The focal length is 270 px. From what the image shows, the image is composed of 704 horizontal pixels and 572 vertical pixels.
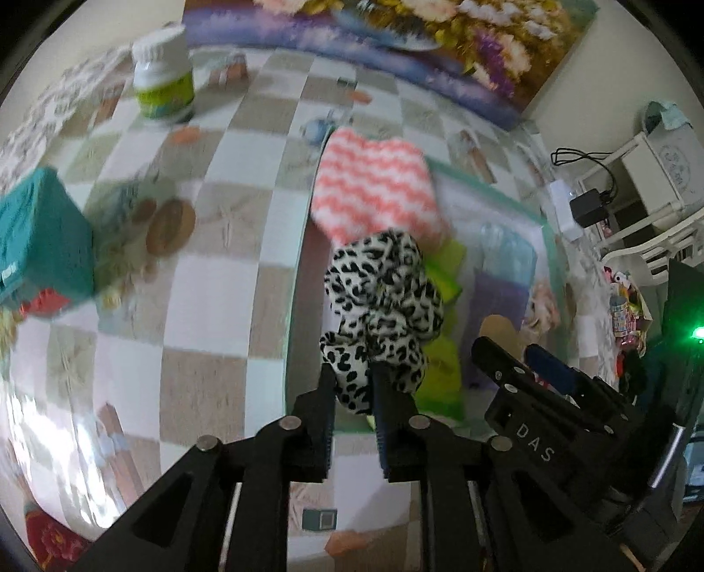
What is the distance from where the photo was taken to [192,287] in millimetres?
164

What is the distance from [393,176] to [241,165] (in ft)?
0.422

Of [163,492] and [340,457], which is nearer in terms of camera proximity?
[163,492]

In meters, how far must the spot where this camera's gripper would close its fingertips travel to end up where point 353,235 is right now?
0.082

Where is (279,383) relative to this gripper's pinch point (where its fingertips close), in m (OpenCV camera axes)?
(-0.047, 0.019, 0.038)

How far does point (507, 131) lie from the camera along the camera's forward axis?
1.227 ft

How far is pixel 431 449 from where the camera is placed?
0.213 ft

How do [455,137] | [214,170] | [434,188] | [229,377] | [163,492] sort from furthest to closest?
1. [455,137]
2. [434,188]
3. [214,170]
4. [229,377]
5. [163,492]

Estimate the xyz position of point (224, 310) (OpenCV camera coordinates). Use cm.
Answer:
(-8.5, 0.6, 16.8)

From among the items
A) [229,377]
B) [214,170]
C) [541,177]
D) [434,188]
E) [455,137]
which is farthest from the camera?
[541,177]

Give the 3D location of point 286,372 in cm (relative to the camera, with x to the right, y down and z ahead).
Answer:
(-3.6, 3.9, 14.3)

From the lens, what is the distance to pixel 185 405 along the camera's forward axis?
14.5cm

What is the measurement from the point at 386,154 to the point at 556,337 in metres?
0.276

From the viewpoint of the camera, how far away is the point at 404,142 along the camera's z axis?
0.568 feet

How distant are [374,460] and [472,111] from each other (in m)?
0.519

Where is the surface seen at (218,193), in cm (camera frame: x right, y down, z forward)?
(-10.6, -8.7, 18.5)

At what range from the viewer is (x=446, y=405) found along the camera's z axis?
0.487 feet

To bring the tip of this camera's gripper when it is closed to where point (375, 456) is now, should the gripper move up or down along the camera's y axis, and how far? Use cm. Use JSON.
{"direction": "down", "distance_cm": 7.7}

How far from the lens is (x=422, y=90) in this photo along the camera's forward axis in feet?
1.018

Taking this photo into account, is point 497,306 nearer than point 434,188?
Yes

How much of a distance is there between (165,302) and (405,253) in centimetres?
15.9

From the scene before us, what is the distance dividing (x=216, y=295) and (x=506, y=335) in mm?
201

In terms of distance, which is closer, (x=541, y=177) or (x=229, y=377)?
(x=229, y=377)

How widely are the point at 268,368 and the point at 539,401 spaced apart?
0.524 feet

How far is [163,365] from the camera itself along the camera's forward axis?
0.479ft

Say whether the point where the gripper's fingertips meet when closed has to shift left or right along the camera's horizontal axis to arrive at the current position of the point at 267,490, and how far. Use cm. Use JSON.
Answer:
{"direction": "left", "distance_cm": 1.9}

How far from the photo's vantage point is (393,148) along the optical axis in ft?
0.568
